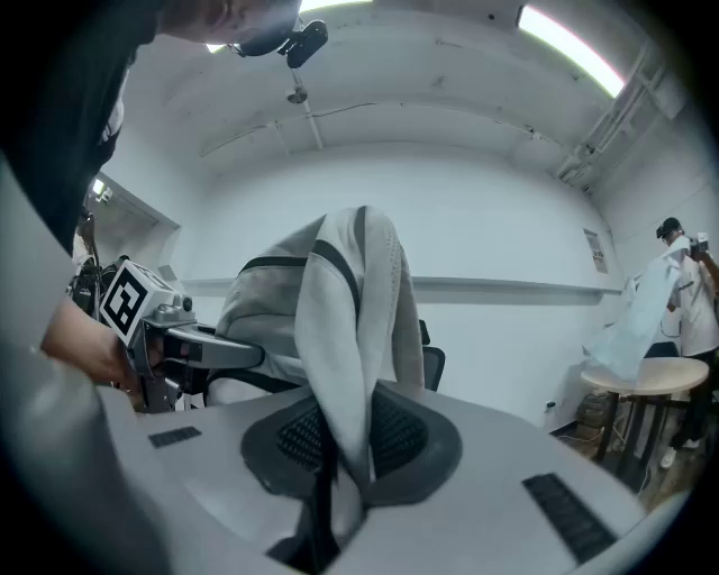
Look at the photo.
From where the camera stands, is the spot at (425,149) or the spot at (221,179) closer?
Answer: the spot at (425,149)
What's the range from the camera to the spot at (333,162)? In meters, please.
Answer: approx. 1.47 m
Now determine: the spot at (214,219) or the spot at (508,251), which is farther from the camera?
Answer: the spot at (214,219)
